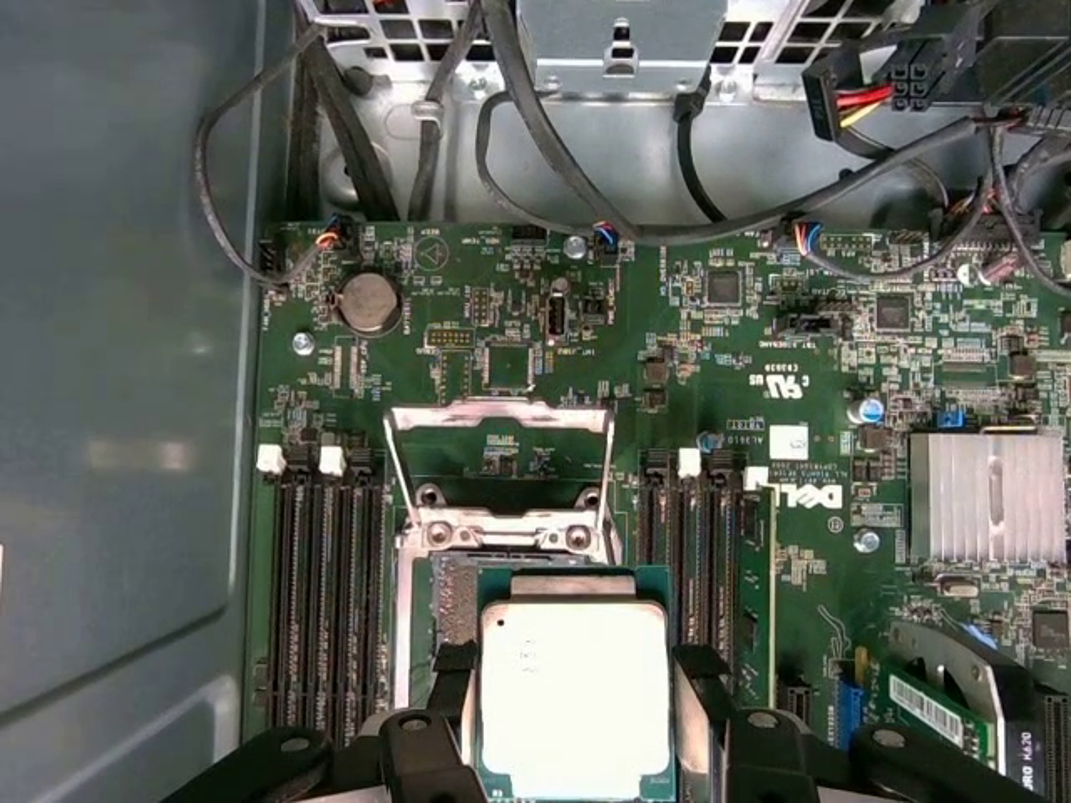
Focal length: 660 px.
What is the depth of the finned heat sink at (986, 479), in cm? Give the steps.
Actual span ≈ 4.1 cm
Edge pixels: (986, 433), (988, 560)
Span in the image = √((988 − 986)² + (560 − 433)²) = 127 px
Depth = focal length × actual span / span in the image = 660 × 4.1 / 127 = 21.3 cm
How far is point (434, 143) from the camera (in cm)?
24.9
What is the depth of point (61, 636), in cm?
14.5
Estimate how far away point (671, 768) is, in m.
0.130
